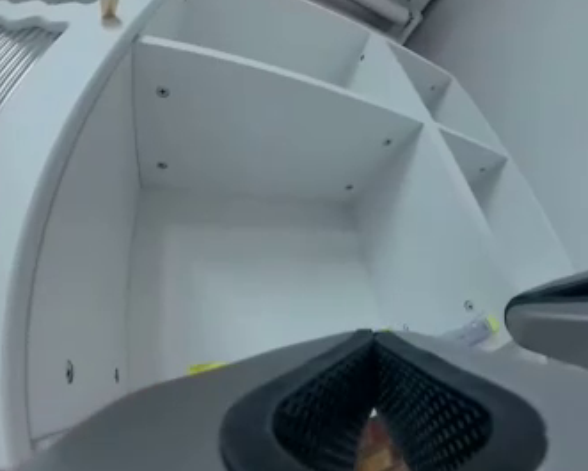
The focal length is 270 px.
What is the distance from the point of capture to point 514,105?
67.2 centimetres

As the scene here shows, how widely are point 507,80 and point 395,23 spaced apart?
1.976 ft

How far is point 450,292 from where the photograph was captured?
1.035 feet

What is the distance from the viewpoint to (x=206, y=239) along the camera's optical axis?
0.421 m

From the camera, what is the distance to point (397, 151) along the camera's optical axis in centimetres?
40.6

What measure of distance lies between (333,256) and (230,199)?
203mm

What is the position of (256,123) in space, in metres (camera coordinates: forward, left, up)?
(0.333, 0.052, 0.141)

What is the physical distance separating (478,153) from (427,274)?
291mm

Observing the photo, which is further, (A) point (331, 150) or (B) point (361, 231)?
(B) point (361, 231)

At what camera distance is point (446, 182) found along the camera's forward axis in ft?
1.039

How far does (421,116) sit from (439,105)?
0.394 metres

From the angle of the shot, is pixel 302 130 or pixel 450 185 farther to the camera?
pixel 302 130

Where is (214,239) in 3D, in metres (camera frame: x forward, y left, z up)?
(0.425, 0.123, -0.006)

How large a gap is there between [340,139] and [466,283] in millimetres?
269

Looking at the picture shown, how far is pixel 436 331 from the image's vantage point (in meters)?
0.335

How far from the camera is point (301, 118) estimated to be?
1.089 ft

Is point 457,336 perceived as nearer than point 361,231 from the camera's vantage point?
Yes

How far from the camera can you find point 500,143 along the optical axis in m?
0.484

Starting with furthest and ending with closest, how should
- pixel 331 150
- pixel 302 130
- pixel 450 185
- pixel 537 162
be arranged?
pixel 537 162 > pixel 331 150 > pixel 302 130 > pixel 450 185

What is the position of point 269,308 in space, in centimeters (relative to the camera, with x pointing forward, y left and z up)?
(40.6, 3.9, -10.8)

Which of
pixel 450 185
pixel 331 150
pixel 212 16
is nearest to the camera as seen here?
pixel 450 185

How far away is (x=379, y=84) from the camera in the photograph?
46.4 centimetres

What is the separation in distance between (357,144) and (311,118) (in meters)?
0.094
